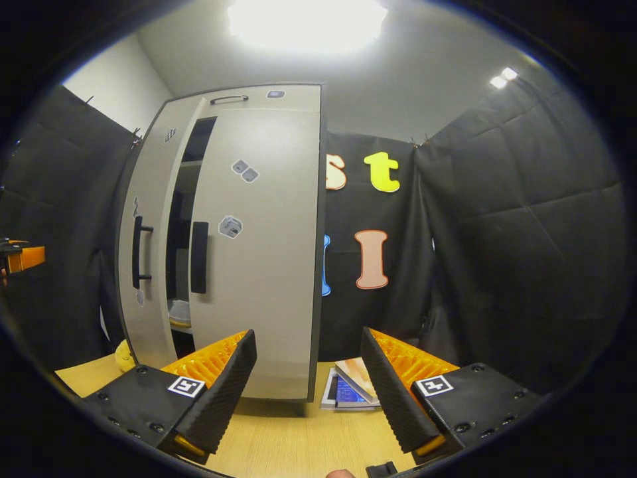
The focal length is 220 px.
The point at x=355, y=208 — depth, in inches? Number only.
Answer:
39.3
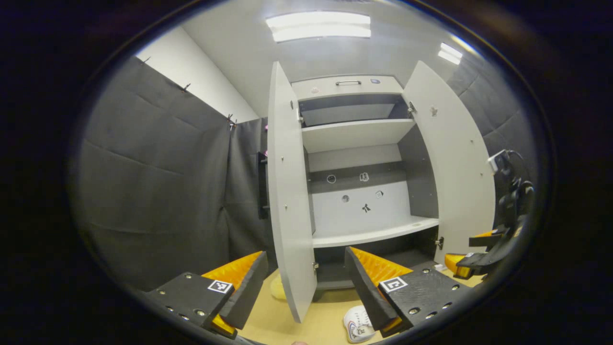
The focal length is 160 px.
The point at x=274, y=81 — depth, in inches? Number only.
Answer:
11.8
